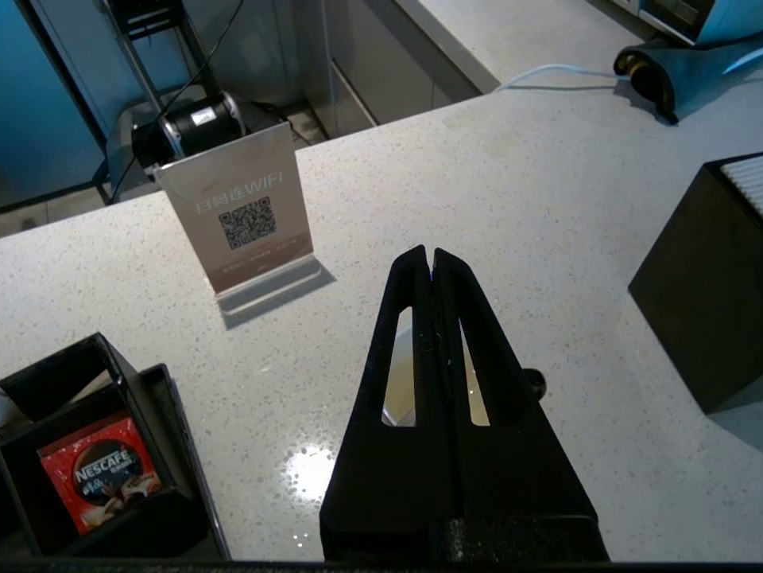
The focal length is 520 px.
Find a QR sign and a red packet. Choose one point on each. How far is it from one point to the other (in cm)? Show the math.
QR sign: at (248, 221), depth ~ 43.5 cm
Red packet: at (96, 462), depth ~ 34.8 cm
Difference across the image ~ 19.3 cm
Depth difference = 43.5 - 34.8 = 8.7 cm
Straight-line distance = sqrt(difference across the image**2 + depth difference**2) = sqrt(19.3**2 + 8.7**2) = 21.2 cm
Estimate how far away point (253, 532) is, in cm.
37.8
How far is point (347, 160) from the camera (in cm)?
60.0
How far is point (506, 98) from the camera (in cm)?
66.7
